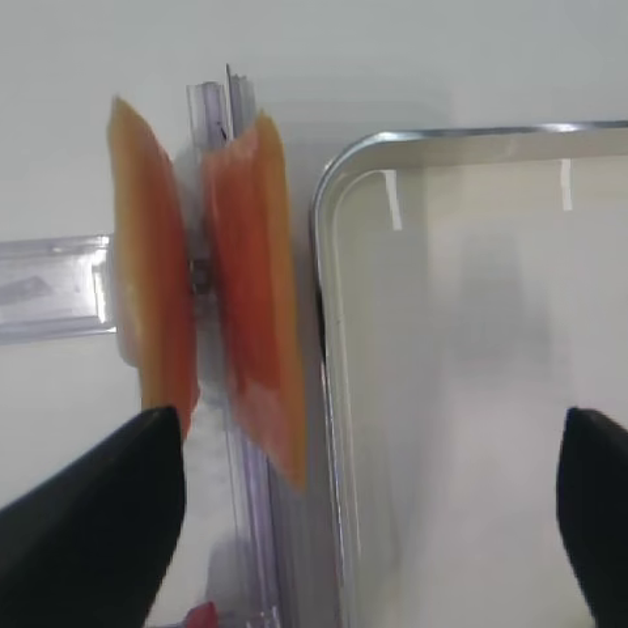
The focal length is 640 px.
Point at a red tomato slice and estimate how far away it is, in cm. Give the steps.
Position in the image: (247, 199)
Endpoints: (241, 137), (267, 453)
Span in pixels = √((267 - 241)² + (453 - 137)²) = 317 px
Physical span ≈ 8.7 cm
Distance from the camera = focal length × physical span / span in pixels = 640 × 8.7 / 317 = 17.6 cm
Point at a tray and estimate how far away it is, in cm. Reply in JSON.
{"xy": [514, 275], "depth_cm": 26.0}
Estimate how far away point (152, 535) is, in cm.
10.4
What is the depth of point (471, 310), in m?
0.259
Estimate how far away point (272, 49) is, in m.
0.234
